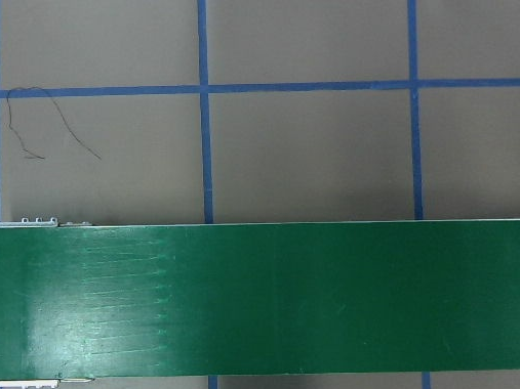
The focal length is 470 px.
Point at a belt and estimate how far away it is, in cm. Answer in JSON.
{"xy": [171, 301], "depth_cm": 46.9}
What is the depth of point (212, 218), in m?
0.542
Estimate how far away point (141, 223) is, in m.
0.541
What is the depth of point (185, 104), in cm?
54.7
